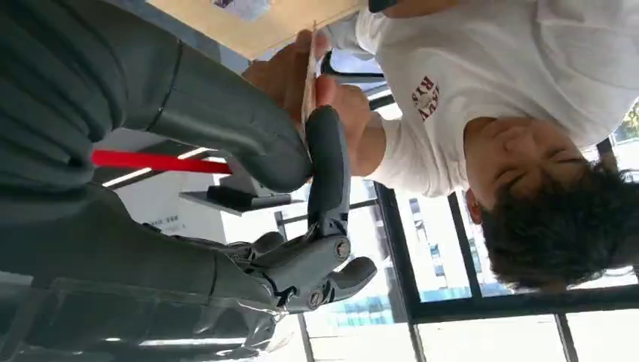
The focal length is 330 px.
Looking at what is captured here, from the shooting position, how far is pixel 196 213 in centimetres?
280.3

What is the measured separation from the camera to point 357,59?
1.097 metres

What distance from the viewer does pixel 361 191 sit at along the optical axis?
3.140m
